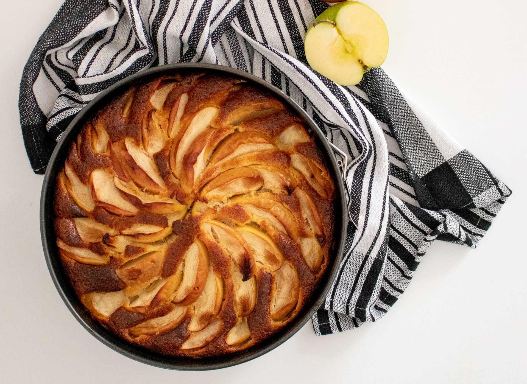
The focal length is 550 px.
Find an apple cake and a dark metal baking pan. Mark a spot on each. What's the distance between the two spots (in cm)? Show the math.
Apple cake: at (195, 215), depth ≈ 46.3 cm
Dark metal baking pan: at (143, 352), depth ≈ 48.0 cm
Gap across the image ≈ 12.9 cm
Depth gap = 48.0 - 46.3 = 1.7 cm
Total distance = √(gap across the image² + depth gap²) = √(12.9² + 1.7²) = 13.0 cm
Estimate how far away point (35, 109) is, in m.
0.53
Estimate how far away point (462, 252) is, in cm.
57.4
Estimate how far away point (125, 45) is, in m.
0.53
